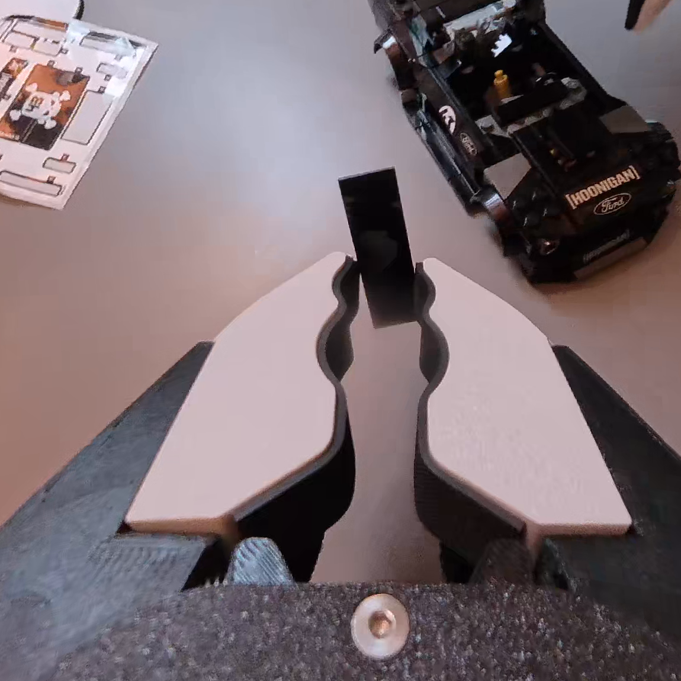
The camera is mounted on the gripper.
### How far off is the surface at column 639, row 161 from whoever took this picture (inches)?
It's roughly 6.3 inches from the lens.

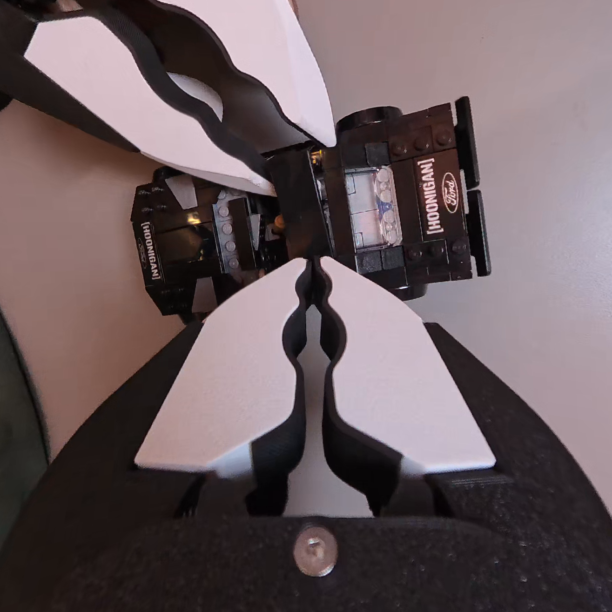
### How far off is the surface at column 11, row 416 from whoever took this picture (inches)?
It's roughly 10.2 inches from the lens.

